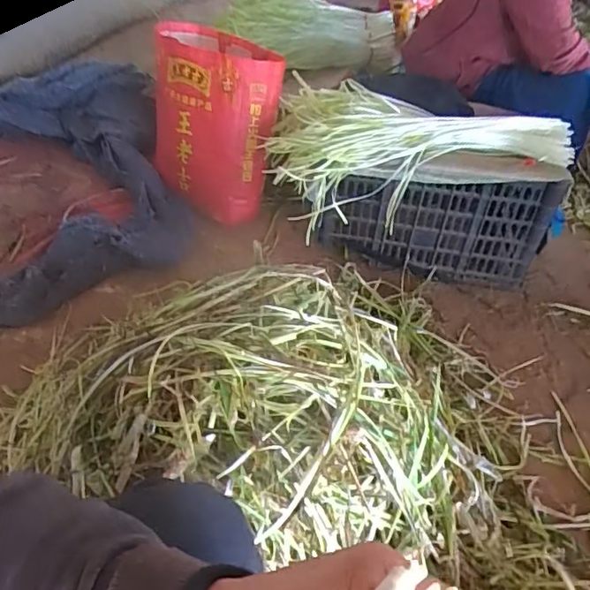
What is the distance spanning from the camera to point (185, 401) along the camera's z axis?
626 mm

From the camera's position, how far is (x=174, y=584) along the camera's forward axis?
0.849 feet

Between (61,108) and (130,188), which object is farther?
(61,108)

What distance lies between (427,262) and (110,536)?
41.77 inches

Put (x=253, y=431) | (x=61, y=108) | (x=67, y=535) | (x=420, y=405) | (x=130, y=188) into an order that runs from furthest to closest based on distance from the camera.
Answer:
(x=61, y=108) → (x=130, y=188) → (x=420, y=405) → (x=253, y=431) → (x=67, y=535)

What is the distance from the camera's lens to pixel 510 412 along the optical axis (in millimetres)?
1009

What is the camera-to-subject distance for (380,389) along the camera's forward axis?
0.705m

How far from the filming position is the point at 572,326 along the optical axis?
3.961 ft

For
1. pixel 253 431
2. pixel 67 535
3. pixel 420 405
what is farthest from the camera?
pixel 420 405

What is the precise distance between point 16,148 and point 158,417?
1.286 meters

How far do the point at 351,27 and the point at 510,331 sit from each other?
992 mm

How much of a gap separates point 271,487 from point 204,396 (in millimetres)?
127

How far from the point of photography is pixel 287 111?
120.3cm

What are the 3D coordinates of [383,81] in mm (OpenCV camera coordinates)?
(227, -546, 1385)

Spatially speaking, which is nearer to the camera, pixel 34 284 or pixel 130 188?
pixel 34 284

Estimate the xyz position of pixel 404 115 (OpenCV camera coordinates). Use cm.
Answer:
(22.0, -36.2, 109.1)

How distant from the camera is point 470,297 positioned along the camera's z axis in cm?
127.6

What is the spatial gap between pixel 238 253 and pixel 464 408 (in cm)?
60.3

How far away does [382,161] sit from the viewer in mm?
1062

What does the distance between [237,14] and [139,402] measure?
4.725ft

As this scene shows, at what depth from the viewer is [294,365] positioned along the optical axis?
0.650 meters

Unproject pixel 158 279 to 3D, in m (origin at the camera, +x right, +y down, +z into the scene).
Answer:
(-0.297, -0.034, 1.178)
